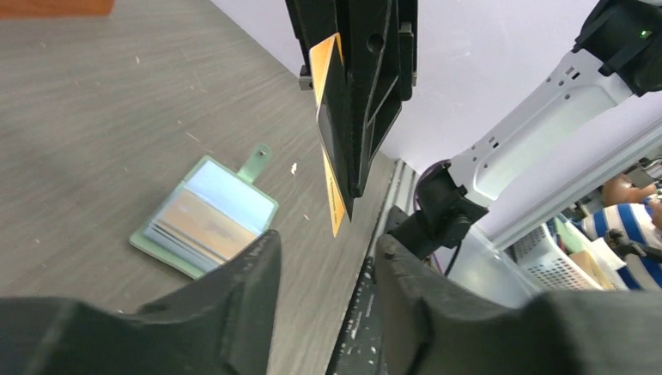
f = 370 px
The distance from the camera to the spot at pixel <297, 353> is 0.339 metres.
From the viewpoint of this photo, the spot at pixel <557, 130> is 0.405 metres away.
The distance from the camera to the spot at pixel <221, 260> is 0.333 metres.
The camera's distance to the spot at pixel <281, 51> comes out to 0.783 metres.
The camera is separated from the spot at pixel <549, 185> by 0.764 metres.
The spot at pixel <594, 46> lies at roughly 0.374 metres from the camera.
From the viewpoint of this photo, the spot at pixel <376, 356> is 0.396 metres away.
